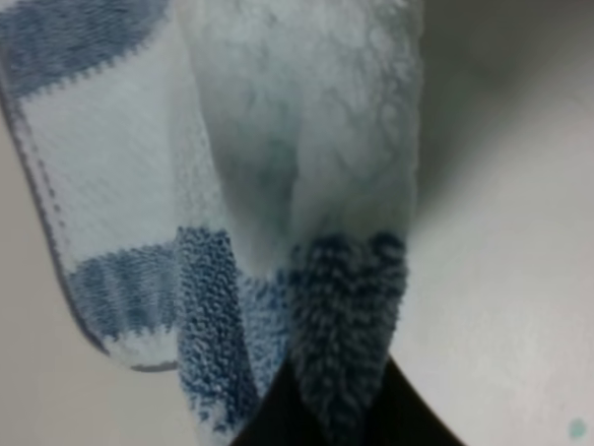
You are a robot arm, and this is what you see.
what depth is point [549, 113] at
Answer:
22.8cm
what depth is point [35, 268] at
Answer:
36.0cm
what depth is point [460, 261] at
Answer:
25.3cm
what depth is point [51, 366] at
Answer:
37.3cm
